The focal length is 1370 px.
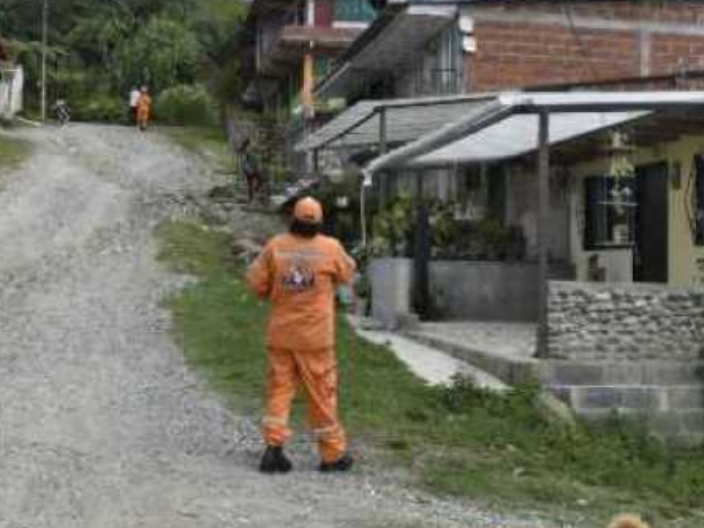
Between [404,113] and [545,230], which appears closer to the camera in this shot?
[545,230]

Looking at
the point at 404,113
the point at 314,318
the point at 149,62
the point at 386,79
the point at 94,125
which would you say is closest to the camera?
the point at 314,318

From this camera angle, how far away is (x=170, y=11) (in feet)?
227

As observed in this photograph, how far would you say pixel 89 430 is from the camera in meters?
10.1

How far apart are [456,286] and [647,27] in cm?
801

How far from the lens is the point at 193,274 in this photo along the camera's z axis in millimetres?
20172

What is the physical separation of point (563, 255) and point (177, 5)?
5297cm

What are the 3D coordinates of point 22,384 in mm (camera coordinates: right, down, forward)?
(-2861, 1053, 11902)

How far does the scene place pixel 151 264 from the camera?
68.0ft

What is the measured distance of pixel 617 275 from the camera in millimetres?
18915

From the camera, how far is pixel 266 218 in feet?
89.4

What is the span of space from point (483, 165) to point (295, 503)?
14.6 metres

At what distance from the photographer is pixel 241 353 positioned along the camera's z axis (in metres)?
13.7

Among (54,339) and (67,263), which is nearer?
(54,339)

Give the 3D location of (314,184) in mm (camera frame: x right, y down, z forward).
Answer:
(-678, -1426, 24474)

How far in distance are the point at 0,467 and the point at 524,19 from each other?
52.9ft

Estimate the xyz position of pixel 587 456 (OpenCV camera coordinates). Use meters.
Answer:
(1.84, 1.50, 10.85)

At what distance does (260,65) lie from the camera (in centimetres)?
4870

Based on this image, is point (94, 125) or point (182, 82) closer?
point (94, 125)

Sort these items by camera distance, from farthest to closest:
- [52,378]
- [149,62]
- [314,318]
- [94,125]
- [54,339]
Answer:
[149,62]
[94,125]
[54,339]
[52,378]
[314,318]

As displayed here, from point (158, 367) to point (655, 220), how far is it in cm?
770

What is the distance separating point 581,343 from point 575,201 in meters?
7.68

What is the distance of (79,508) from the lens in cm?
773
